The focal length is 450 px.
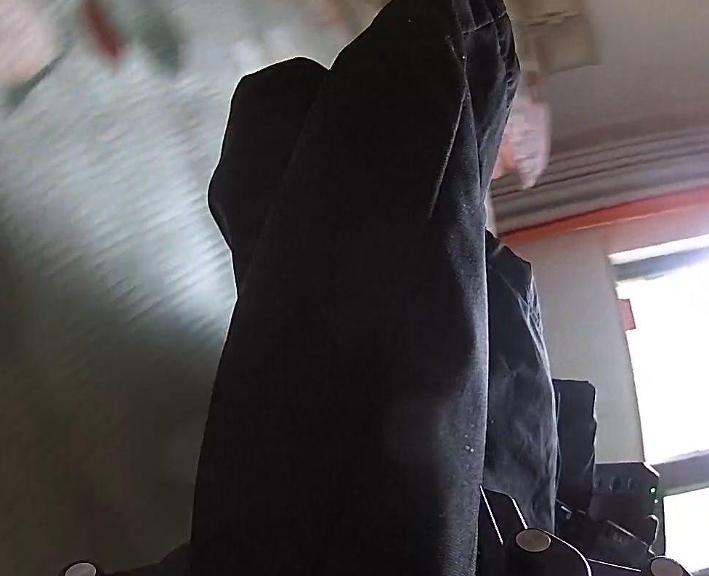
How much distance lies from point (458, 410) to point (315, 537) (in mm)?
32

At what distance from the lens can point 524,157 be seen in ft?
4.643

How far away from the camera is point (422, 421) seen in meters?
0.069

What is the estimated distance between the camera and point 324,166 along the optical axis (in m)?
0.084

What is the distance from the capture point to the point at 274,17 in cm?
47.8

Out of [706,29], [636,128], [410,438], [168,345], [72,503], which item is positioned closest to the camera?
[410,438]

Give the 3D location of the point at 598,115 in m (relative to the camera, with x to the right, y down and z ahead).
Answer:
(1.248, -0.941, 1.980)

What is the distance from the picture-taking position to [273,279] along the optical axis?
0.077m

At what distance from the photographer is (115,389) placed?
0.726 ft

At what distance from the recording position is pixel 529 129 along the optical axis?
133.5 centimetres

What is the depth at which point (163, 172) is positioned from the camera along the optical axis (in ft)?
0.926

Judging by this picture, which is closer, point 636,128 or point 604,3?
point 604,3

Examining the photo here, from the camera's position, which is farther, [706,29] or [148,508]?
[706,29]

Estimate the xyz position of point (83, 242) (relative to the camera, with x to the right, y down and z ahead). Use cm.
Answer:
(-15.4, -2.9, 22.3)

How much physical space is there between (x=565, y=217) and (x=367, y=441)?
216.2 centimetres

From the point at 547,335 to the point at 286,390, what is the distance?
79.35 inches

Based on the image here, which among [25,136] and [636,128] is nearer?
[25,136]

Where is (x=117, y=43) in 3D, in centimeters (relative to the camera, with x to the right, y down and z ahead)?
(-17.1, -18.0, 25.7)

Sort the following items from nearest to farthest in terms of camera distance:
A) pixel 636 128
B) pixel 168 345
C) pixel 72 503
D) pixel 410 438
pixel 410 438, pixel 72 503, pixel 168 345, pixel 636 128

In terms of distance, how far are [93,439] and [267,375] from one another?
7.78 inches

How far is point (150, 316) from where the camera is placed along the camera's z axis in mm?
254

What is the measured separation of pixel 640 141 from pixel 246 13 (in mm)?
2190

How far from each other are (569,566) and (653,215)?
229.8 centimetres
